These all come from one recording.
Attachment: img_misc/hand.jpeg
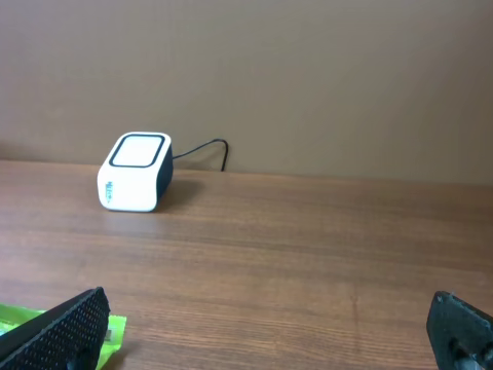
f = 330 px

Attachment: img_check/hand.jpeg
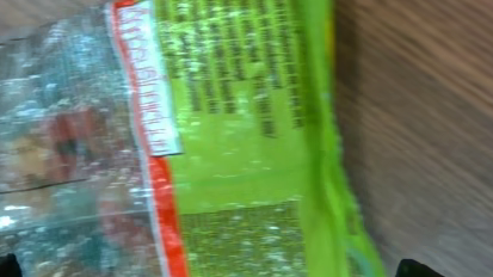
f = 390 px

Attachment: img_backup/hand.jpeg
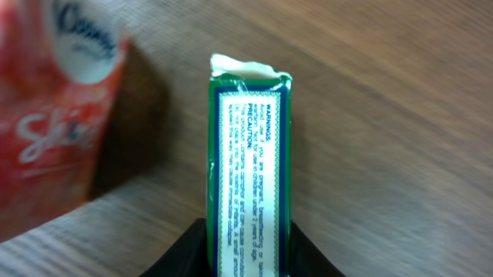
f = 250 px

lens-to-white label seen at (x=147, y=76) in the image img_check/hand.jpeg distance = 4.7 inches
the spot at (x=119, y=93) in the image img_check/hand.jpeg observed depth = 4.8 inches
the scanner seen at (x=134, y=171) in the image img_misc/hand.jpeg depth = 19.4 inches
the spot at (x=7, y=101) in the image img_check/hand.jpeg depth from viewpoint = 5.0 inches
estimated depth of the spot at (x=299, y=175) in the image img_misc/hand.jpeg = 24.7 inches
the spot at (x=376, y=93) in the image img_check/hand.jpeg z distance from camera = 5.6 inches
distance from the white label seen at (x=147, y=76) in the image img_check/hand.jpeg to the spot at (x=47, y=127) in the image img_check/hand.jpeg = 1.6 inches
